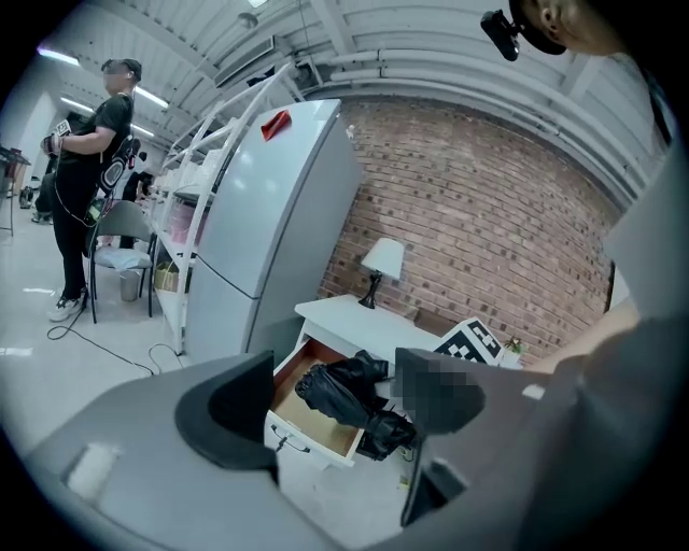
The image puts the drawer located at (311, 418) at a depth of 40.8 cm.
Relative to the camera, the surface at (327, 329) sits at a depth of 42.8 cm.
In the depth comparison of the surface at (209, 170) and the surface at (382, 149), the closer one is the surface at (209, 170).
